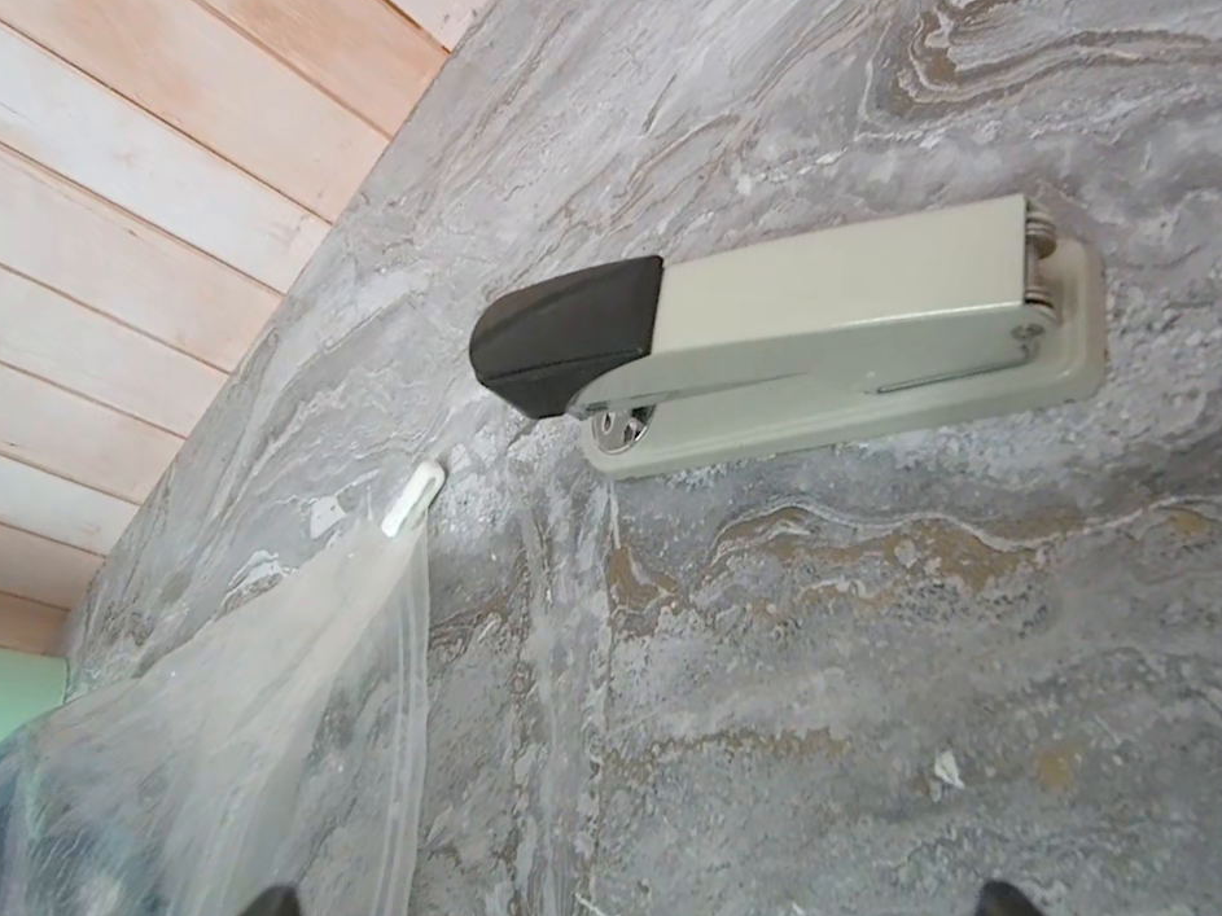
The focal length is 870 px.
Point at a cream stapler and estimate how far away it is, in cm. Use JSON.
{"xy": [922, 319], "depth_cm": 17.5}
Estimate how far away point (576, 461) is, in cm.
29.7
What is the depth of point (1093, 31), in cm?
20.6
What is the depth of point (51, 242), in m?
0.548
